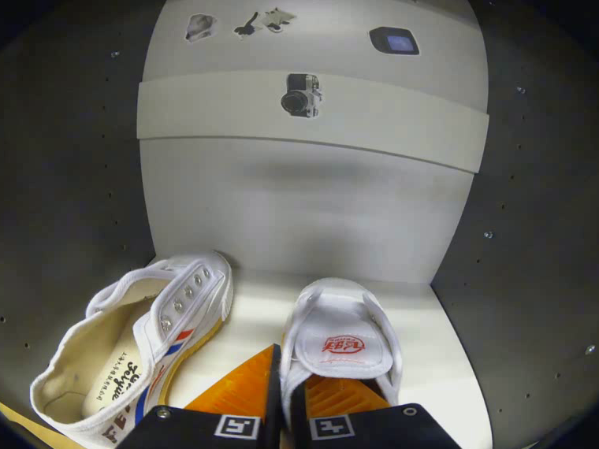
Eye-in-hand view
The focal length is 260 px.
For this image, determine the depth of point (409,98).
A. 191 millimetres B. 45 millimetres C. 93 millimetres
A
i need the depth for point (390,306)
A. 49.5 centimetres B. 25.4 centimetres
B
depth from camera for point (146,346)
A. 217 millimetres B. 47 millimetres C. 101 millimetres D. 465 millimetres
C
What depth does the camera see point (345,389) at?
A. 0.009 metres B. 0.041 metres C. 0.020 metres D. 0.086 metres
D
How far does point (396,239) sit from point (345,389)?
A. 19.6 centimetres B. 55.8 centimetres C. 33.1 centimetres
A
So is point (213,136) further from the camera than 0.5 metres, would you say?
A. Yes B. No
B
